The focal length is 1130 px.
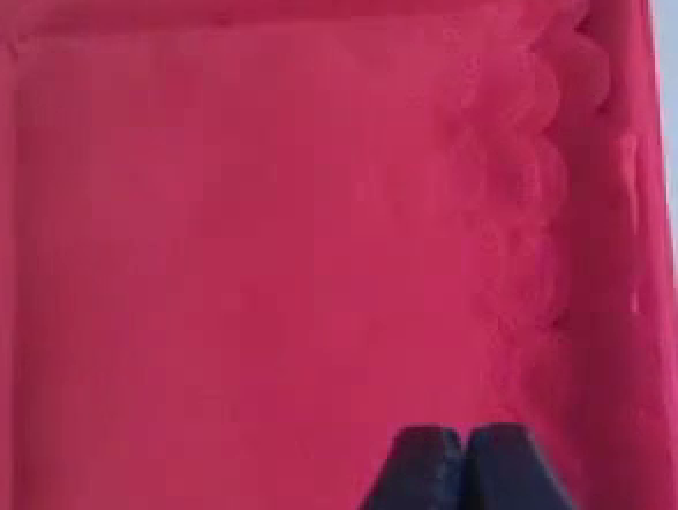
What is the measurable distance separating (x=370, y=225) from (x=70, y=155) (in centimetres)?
11.0

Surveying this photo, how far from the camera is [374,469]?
1.263 ft

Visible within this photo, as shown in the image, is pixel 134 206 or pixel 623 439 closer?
pixel 623 439

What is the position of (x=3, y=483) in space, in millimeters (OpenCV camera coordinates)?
(-106, 73, 385)

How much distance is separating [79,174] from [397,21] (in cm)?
13.0

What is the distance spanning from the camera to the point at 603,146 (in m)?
0.41

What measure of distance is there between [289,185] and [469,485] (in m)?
0.32

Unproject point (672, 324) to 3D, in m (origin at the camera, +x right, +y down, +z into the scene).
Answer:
(0.114, 0.024, 0.383)

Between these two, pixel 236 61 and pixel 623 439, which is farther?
pixel 236 61

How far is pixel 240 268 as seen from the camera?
0.41m

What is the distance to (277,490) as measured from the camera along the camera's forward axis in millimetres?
383

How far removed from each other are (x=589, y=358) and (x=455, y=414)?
0.165 ft

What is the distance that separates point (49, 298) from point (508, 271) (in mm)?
159

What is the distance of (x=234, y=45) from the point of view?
43.1 cm

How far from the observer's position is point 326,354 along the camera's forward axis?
397 mm

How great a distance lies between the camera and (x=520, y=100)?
42.2 cm

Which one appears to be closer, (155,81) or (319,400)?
(319,400)

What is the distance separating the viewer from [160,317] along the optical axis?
40.1cm

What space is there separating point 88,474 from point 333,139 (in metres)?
0.14

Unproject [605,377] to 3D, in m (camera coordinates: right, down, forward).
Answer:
(0.091, 0.042, 0.385)

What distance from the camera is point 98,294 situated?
40.4 cm
